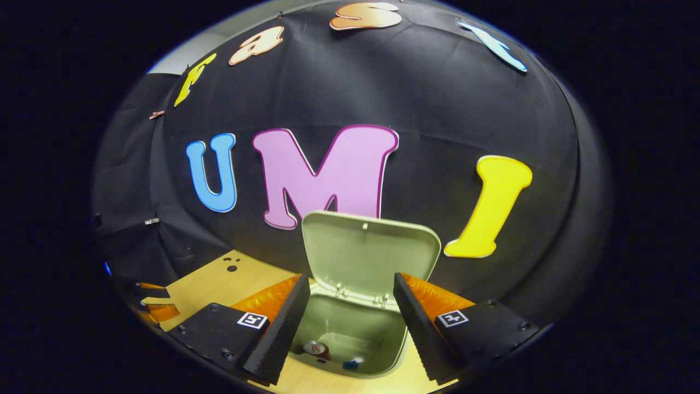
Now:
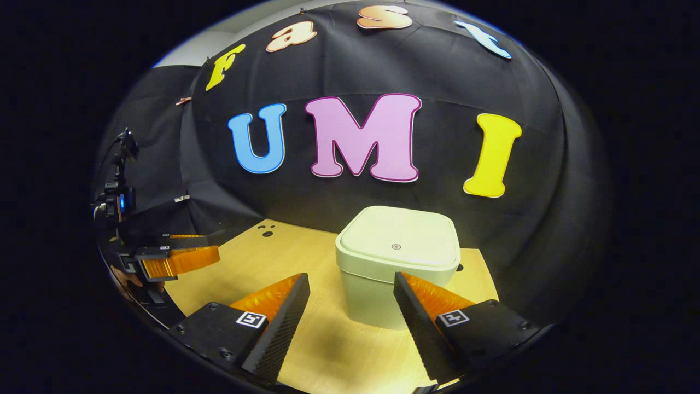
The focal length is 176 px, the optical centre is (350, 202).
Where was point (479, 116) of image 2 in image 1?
[480, 160]
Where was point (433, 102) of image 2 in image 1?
[417, 138]
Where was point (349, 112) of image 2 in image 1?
[301, 152]
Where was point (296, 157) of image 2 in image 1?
[252, 198]
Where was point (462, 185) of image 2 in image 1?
[443, 248]
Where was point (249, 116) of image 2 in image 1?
[203, 145]
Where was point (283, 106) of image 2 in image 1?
[232, 137]
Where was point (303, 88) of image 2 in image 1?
[254, 115]
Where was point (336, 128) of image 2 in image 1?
[287, 173]
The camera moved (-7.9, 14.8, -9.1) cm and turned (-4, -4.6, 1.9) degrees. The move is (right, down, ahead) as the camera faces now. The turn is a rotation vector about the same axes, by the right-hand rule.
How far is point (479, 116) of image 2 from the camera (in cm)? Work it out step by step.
Same point in image 1: (480, 160)
Lens distortion: too large to triangulate
Estimated depth ≈ 32.5 cm
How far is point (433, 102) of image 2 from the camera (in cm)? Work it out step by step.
Same point in image 1: (417, 138)
Lens distortion: too large to triangulate
Estimated depth ≈ 36.1 cm
